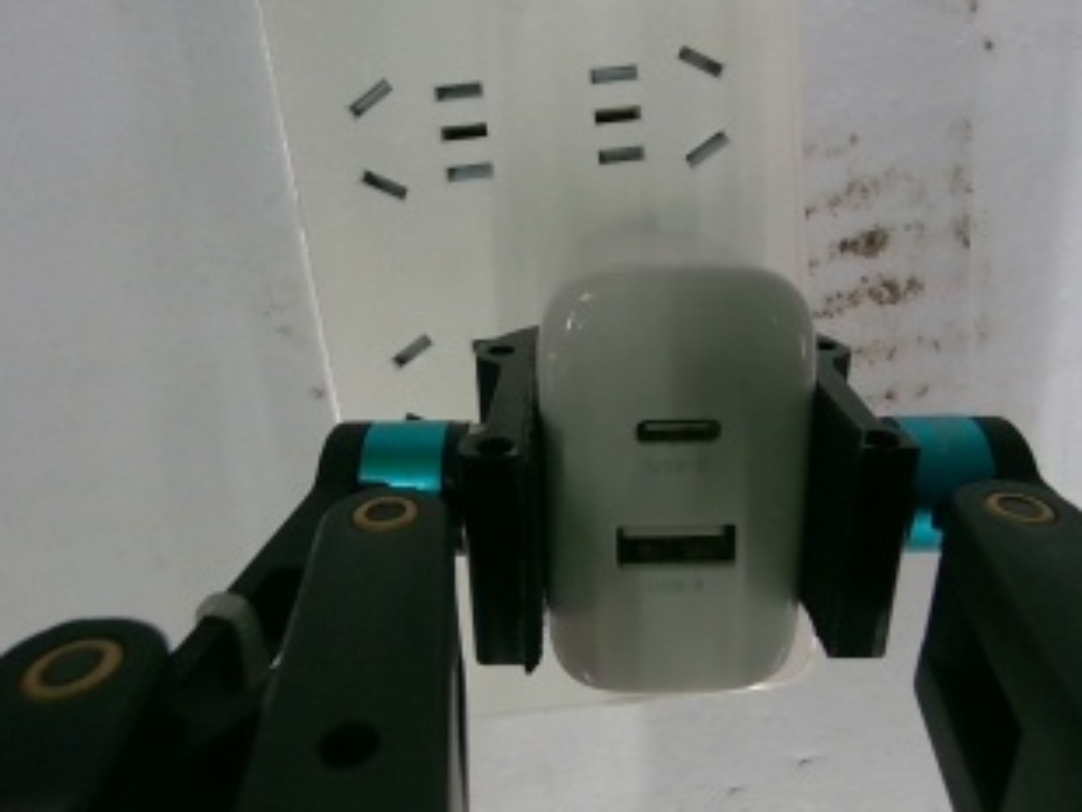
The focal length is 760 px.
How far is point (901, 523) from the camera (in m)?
0.083
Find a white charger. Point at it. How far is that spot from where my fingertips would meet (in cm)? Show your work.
Where the fingertips would meet: pixel (640, 435), depth ≈ 11.2 cm
White charger: pixel (677, 344), depth ≈ 8.6 cm
Ahead = object depth - fingertip depth = 8.6 - 11.2 = -2.6 cm
Right of the fingertips ≈ 0.2 cm
Down from the fingertips ≈ -1.2 cm
Straight-line distance = √(ahead² + right² + down²) = √((-2.6)² + 0.2² + (-1.2)²) = 2.9 cm
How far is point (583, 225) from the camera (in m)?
0.129
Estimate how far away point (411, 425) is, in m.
0.093
